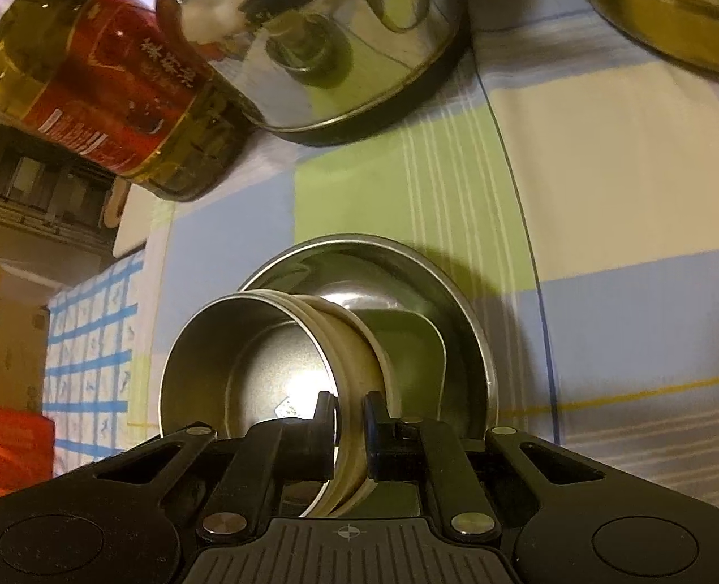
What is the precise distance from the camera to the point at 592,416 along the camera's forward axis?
19.2 cm

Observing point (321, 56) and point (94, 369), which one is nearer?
point (321, 56)

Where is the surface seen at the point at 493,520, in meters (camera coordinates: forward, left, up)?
(0.057, -0.021, -0.036)

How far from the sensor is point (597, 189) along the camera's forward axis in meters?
0.222

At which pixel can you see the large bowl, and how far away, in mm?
(405, 264), 242 mm

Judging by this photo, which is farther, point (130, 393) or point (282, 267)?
point (130, 393)

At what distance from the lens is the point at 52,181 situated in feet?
5.400

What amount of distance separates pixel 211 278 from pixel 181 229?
0.091 m

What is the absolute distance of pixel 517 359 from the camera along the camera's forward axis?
0.223 meters

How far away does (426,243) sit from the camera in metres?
0.274

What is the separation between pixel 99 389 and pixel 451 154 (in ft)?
3.428

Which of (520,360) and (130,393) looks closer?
(520,360)

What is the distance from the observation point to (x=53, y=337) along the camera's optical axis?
46.99 inches

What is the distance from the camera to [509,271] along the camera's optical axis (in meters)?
0.240

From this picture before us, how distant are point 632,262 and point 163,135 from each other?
37.7cm

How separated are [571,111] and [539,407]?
0.634 ft

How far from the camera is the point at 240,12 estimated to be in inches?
9.26

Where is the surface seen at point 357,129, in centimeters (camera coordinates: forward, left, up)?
(31.7, 0.1, 12.8)
